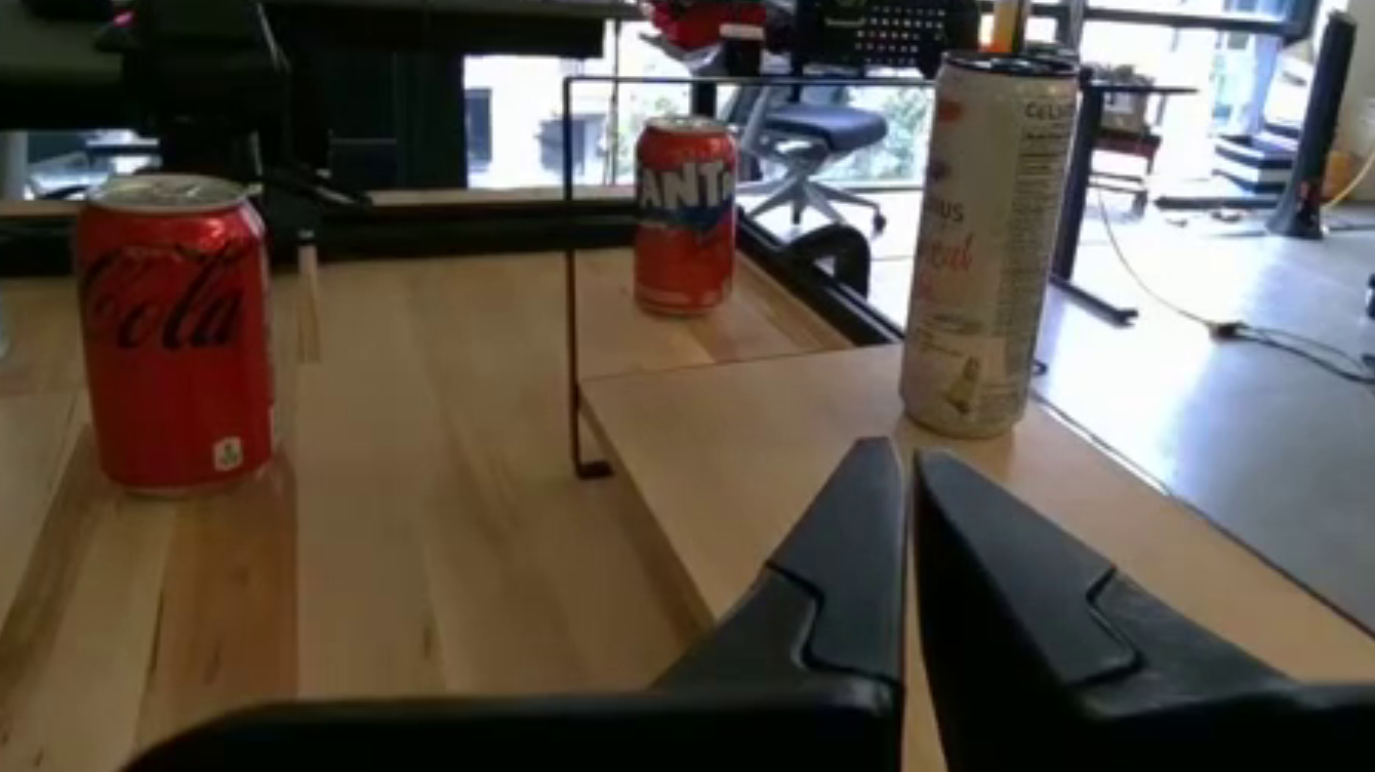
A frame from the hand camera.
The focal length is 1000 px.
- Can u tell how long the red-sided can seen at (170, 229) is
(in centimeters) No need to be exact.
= 13
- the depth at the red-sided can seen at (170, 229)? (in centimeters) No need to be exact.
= 37
